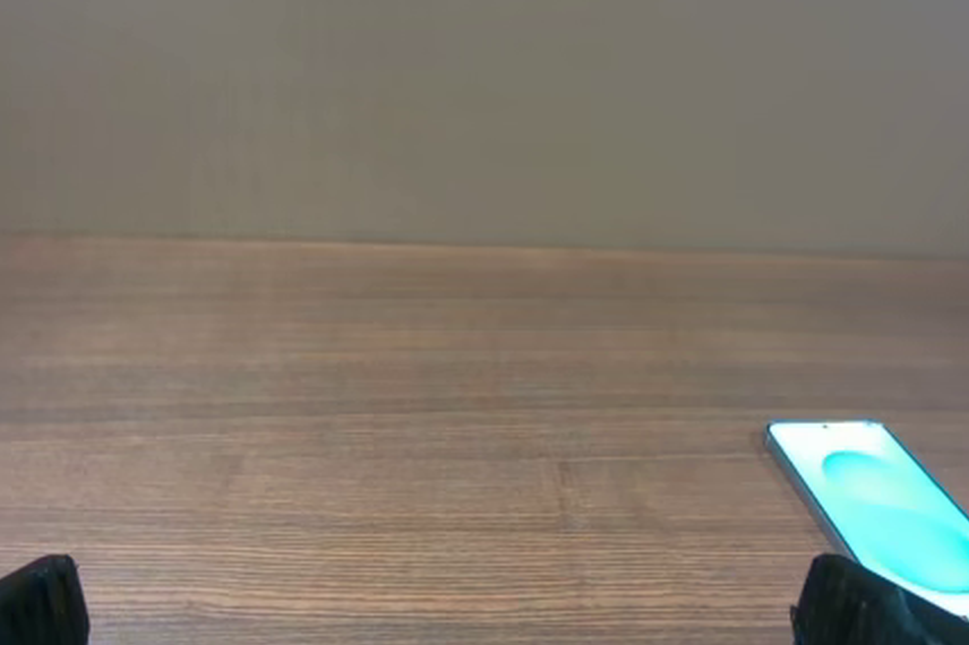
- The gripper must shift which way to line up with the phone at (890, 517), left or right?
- Right!
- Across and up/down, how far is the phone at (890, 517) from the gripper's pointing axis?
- It's 21.6 centimeters to the right and 16.4 centimeters down.
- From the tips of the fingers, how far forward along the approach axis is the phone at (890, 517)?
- Estimated 21.0 centimeters.
